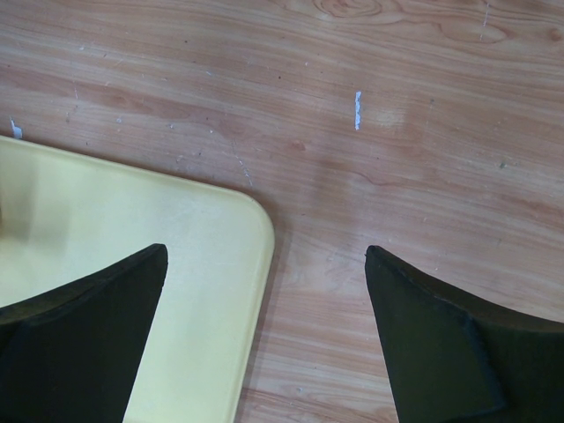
Point (171, 31) vs point (397, 333): is the first one farther from the camera? Answer yes or no.
yes

Along the viewing direction, how far away is point (368, 95)?
~23.6 centimetres

Depth estimate for point (279, 211), please.
~25.0 centimetres

What's the distance to point (152, 113) from the camera position?
~24.7 centimetres

Tell me how far into the scene point (531, 295) sits, measured from the camera.
~24.7 centimetres

